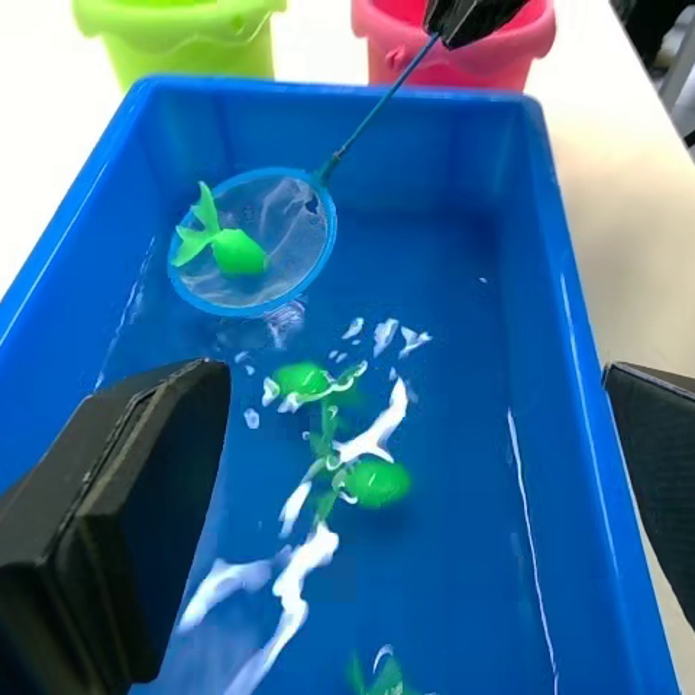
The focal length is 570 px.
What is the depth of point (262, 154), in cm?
27.1
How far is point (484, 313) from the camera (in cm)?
25.8
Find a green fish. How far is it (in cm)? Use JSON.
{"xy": [375, 481], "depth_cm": 19.6}
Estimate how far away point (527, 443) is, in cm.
20.8
